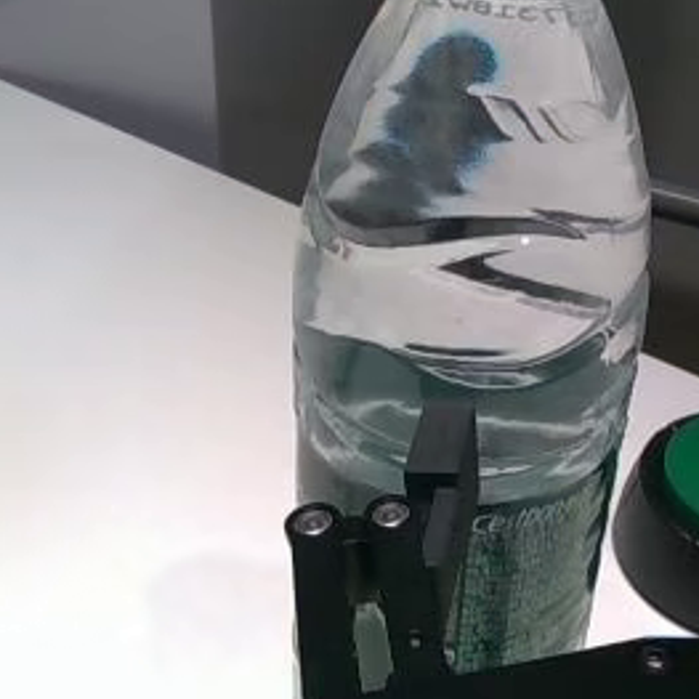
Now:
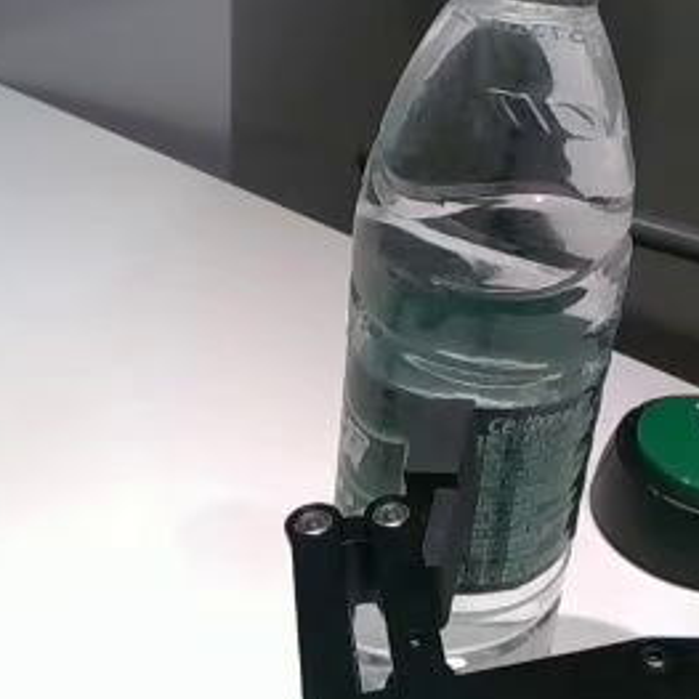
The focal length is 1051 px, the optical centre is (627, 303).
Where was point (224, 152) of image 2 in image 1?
[210, 134]
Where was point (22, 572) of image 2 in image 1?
out of view
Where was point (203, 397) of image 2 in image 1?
[175, 425]
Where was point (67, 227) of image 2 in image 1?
[33, 227]
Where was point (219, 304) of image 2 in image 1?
[197, 312]
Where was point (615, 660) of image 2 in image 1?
on the gripper
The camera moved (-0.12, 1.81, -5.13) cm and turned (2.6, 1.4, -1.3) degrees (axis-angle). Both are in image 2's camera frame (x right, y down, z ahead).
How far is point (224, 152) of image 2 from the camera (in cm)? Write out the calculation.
Match in image 1: (210, 134)
Lens distortion: small
With the camera's turn undone = (210, 134) rotated by (-2.6, -1.4, 1.3) degrees = (186, 171)
Parallax in x = 186 - 224 = -38 px
Pixels from centre = 186 - 627 = -441 px
Depth = (focal length * move right - pixels from centre * move ahead) / parallax = (1051 * (-0.12) - (-441) * (-5.13)) / (-38) = (-126.12 - 2262.33) / (-38) = -2388.45 / (-38) = 62.9 cm
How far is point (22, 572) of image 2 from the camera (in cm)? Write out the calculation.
Match in image 1: out of view, so can't triangulate
Depth by eye: about 31.5 cm
